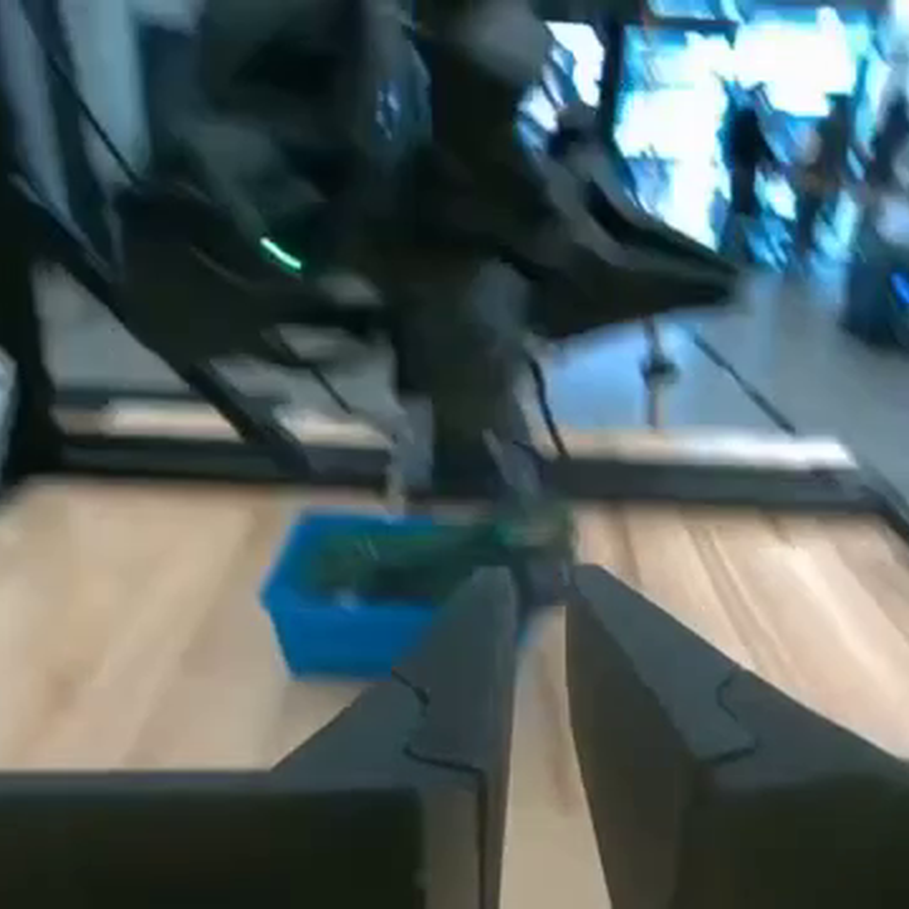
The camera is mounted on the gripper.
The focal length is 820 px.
(1) Robot, how far forward along the gripper's axis is the blue basket @ column 385, row 587 from your fingertips, in millimeters? A rough figure will do. Answer in a sentence.
Solution: Along the gripper's pointing direction, the blue basket @ column 385, row 587 lies ahead of the fingertips by 308 mm.
(2) Which side would I find the blue basket @ column 385, row 587 on relative to my fingers, left or right? Answer in a sentence.
Solution: The lateral correction needed for the blue basket @ column 385, row 587 is to the left.
